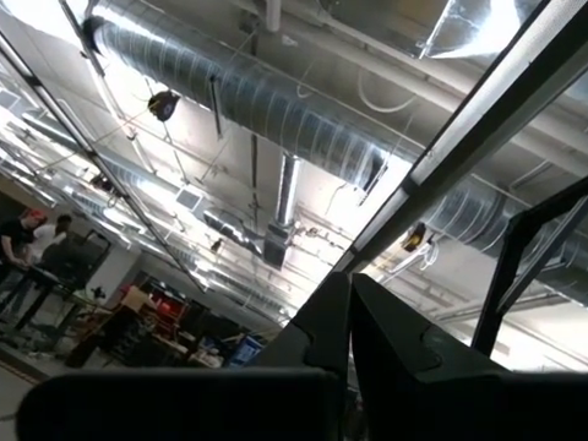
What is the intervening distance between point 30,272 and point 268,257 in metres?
2.85

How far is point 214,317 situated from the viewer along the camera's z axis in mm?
5020

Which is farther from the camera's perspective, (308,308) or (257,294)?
(257,294)

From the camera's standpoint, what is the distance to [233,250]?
18.404 ft

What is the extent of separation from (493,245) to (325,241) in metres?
2.18

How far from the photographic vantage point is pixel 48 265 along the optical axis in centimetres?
501.5

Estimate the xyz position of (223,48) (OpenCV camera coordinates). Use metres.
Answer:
(-0.447, -1.102, 2.574)

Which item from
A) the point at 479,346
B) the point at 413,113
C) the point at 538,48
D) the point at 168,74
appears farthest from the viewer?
the point at 168,74

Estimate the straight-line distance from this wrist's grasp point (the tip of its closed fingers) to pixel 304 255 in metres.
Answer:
5.00

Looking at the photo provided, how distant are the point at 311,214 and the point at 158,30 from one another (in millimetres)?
2304

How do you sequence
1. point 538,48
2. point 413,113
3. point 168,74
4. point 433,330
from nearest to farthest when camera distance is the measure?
point 433,330 → point 538,48 → point 413,113 → point 168,74

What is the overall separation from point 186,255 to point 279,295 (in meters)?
1.41

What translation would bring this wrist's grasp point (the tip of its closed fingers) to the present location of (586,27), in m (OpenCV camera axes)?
(0.690, -0.488, 0.802)

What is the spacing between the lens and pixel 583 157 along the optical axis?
197.1cm

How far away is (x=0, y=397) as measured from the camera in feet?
10.96

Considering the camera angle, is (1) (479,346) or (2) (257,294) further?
(2) (257,294)

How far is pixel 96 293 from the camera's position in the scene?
5.11 meters

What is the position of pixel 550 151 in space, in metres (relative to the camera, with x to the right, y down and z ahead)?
(1.350, -0.365, 1.992)

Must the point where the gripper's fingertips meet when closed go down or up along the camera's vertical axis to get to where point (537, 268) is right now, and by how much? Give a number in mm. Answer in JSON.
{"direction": "down", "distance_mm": 75}

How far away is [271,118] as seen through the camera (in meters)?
2.64

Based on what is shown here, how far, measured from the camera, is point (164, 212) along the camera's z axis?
5650 millimetres

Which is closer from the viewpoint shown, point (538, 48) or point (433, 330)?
point (433, 330)

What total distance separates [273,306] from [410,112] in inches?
146.63

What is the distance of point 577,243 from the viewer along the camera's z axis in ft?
7.94

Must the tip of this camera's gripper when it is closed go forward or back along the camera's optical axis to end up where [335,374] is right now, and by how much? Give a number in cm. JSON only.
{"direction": "back", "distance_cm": 5.3}

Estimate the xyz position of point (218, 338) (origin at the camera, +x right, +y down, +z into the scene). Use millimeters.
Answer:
(-917, 1453, 4925)

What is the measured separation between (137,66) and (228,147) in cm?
138.2
